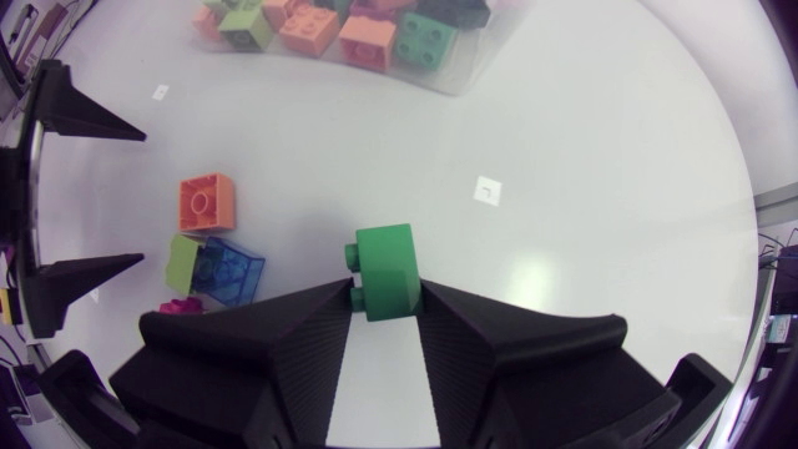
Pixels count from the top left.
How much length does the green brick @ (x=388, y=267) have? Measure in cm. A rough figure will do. 3 cm
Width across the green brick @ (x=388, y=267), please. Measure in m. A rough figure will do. 0.02 m
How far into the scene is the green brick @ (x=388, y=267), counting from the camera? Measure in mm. 98 mm
